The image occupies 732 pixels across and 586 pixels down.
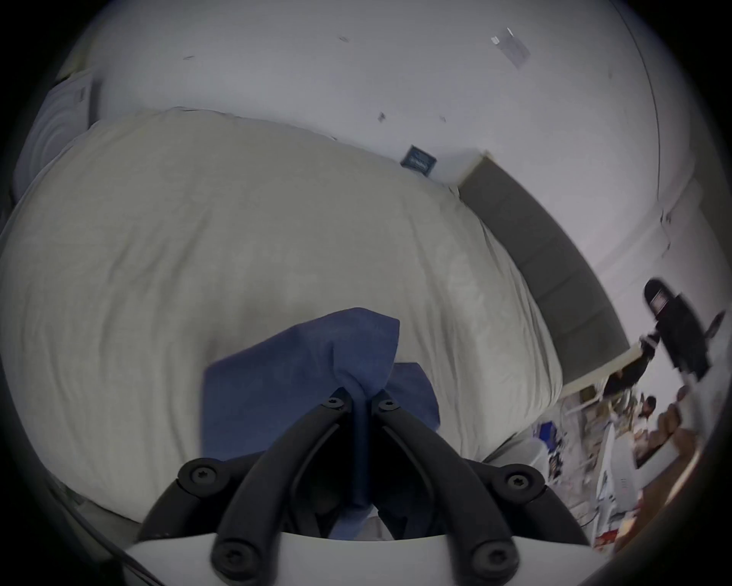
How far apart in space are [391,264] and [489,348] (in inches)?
11.87

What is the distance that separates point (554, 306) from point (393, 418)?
80.9 cm

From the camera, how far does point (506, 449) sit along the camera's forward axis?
12.61 inches

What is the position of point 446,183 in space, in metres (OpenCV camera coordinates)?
(0.477, -0.664, 1.134)

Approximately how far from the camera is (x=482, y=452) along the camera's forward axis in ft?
0.979

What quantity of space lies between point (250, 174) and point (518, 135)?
141.4 centimetres

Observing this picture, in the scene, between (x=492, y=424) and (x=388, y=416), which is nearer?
(x=388, y=416)

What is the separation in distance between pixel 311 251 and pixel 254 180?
230 mm

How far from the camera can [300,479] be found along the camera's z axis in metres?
0.044

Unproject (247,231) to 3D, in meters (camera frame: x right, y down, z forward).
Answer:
(-0.194, -0.103, 0.310)

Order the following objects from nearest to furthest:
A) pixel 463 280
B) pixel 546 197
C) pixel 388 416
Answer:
pixel 388 416
pixel 463 280
pixel 546 197

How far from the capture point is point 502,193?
2.672ft

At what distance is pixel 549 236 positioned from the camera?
1.994ft

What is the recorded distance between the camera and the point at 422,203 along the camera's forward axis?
706 mm

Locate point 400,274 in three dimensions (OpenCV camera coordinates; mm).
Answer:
(69, -39, 429)

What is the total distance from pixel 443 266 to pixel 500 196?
2.145ft

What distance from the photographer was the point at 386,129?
84.2cm

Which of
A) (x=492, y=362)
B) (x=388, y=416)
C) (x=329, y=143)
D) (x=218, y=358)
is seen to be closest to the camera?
(x=388, y=416)

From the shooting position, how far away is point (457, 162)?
1.025 metres

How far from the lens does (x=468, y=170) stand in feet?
3.311

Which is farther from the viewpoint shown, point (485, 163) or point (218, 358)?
point (485, 163)

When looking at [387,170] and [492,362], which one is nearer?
[492,362]

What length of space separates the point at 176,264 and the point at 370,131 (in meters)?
1.001
